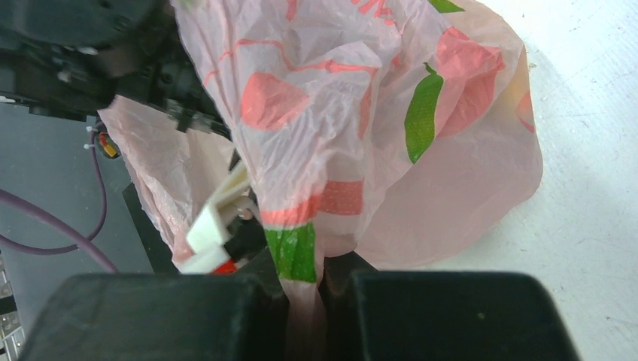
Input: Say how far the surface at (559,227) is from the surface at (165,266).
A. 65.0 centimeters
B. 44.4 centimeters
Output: B
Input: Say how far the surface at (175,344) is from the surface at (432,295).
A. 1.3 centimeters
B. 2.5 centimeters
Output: B
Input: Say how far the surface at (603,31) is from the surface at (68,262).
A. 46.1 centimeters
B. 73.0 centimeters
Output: B
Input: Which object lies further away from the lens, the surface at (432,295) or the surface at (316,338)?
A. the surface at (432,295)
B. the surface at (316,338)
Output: B
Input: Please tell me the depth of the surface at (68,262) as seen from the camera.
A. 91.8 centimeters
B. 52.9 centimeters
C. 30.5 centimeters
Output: B
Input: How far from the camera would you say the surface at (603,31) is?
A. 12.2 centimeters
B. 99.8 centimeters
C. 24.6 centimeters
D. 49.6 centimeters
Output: C
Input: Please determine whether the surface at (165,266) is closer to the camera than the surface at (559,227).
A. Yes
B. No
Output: B
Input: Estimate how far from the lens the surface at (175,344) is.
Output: 2.9 centimeters
